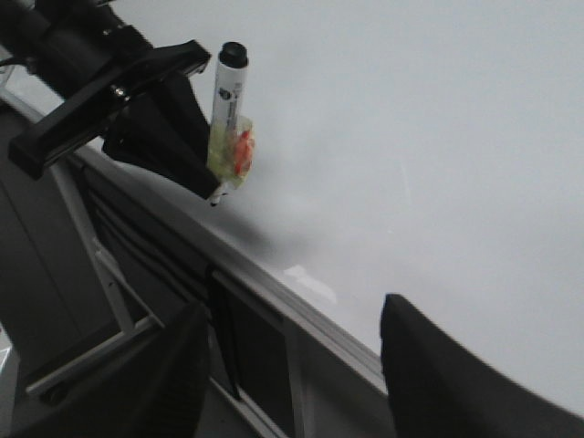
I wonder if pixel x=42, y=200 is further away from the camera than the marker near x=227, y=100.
Yes
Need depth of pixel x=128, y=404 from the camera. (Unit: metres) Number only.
0.069
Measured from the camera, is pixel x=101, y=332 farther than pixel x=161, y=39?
Yes
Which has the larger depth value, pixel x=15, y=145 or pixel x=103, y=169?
pixel x=103, y=169
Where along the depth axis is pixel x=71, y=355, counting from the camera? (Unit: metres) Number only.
1.210
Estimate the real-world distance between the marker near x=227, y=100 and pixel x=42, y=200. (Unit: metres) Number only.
0.920
